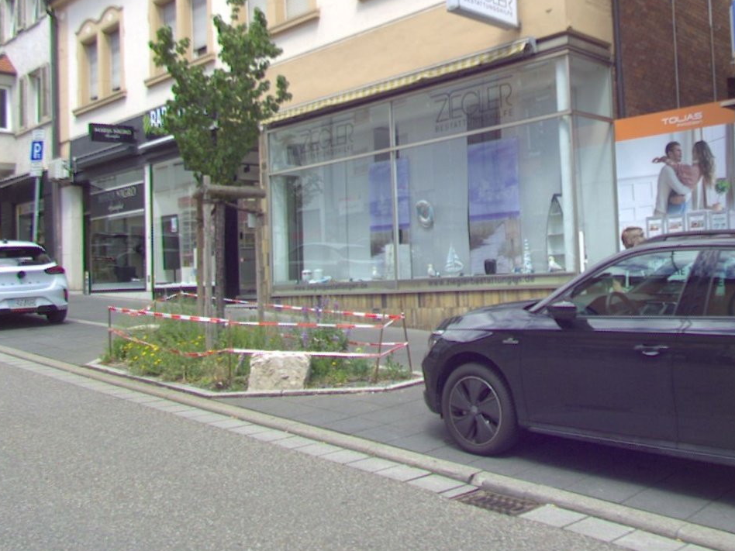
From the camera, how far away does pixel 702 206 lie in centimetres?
962

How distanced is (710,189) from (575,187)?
2765 mm

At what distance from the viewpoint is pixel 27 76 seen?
79.4 ft

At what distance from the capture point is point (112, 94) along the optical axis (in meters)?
20.6

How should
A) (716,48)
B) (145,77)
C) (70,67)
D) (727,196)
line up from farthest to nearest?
1. (70,67)
2. (145,77)
3. (716,48)
4. (727,196)

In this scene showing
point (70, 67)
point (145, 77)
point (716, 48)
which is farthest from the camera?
point (70, 67)

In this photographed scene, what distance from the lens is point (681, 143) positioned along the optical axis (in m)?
9.80

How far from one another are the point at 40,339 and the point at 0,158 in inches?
559

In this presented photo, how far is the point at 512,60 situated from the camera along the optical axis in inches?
419

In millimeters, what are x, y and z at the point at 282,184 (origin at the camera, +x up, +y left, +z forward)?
(1746, 1618, 15353)

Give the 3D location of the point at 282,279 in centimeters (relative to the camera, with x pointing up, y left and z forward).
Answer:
(-5, 159, 1529)

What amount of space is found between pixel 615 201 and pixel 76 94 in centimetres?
1632

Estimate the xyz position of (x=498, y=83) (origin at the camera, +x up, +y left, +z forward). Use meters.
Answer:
(2.80, -1.97, 11.31)

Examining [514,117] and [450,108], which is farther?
[450,108]

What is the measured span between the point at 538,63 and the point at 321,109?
4477 mm

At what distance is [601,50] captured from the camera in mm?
10417

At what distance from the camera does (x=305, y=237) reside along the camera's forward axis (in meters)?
15.4

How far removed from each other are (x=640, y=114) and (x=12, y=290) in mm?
10451

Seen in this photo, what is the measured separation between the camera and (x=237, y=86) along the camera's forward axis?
942cm

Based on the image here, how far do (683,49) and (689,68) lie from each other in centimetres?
34

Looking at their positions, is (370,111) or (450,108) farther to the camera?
(370,111)

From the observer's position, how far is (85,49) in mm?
21572
